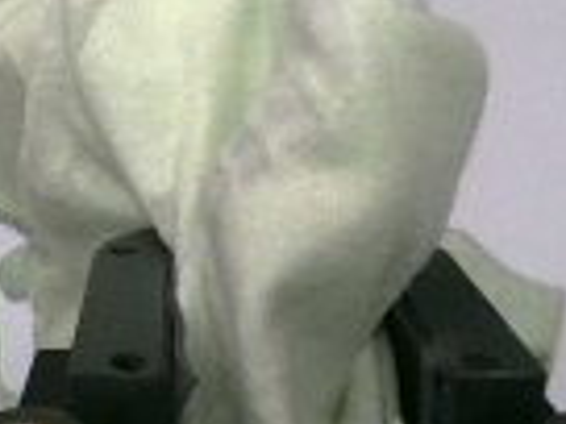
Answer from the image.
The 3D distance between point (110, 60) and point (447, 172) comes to 4.0 cm.
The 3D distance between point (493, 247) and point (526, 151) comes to 4.4 cm.
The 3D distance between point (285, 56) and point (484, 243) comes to 22.0 cm.
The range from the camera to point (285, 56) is 9.4 cm.
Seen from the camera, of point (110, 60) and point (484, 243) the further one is point (484, 243).
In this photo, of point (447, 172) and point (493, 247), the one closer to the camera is point (447, 172).
